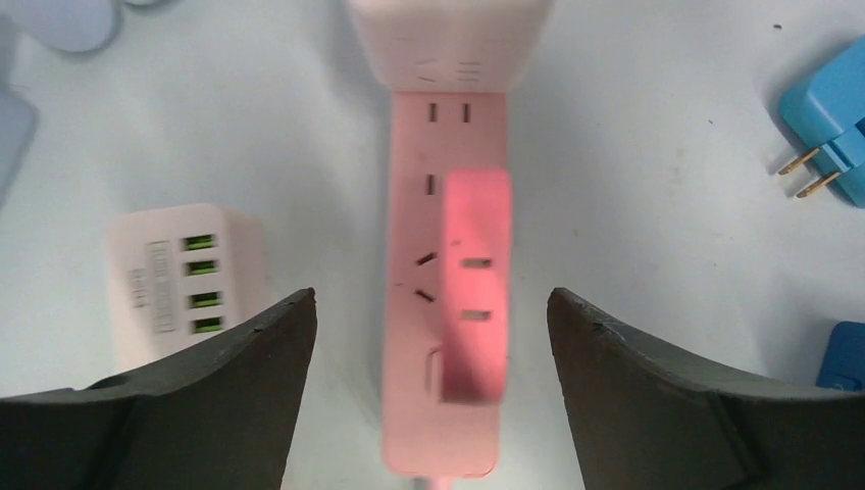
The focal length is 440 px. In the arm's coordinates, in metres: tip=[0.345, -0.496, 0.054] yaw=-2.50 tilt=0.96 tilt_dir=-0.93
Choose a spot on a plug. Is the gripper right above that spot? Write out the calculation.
Plug: pixel (824, 101)
Spot straight below the gripper: (430, 301)
Offset right in the image: about 0.160 m
Offset up in the image: about 0.079 m
Image right, in the arm's axes = (cos(yaw), sin(yaw)) = (cos(-2.50), sin(-2.50)) = (-0.801, -0.598)
Image up, in the arm's axes = (-sin(yaw), cos(yaw)) = (0.598, -0.801)
Move = offset right * image right + offset up * image up = 0.160 * (-0.801, -0.598) + 0.079 * (0.598, -0.801) = (-0.081, -0.159) m
New position = tip + move = (0.345, -0.496) + (-0.081, -0.159) = (0.264, -0.655) m
Length of the move = sqrt((-0.081)^2 + (-0.159)^2) = 0.178 m
Lined up (within 0.02 m)? 0.178 >= 0.02, so no
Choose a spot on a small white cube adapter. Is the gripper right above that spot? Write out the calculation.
Small white cube adapter: pixel (188, 262)
Spot straight below the gripper: (430, 301)
Offset right in the image: about -0.092 m
Offset up in the image: about 0.014 m
Image right, in the arm's axes = (cos(yaw), sin(yaw)) = (cos(-2.50), sin(-2.50)) = (-0.801, -0.598)
Image up, in the arm's axes = (-sin(yaw), cos(yaw)) = (0.598, -0.801)
Move = offset right * image right + offset up * image up = -0.092 * (-0.801, -0.598) + 0.014 * (0.598, -0.801) = (0.082, 0.044) m
New position = tip + move = (0.345, -0.496) + (0.082, 0.044) = (0.427, -0.452) m
Length of the move = sqrt(0.082^2 + 0.044^2) = 0.093 m
Lined up (within 0.02 m)? 0.093 >= 0.02, so no
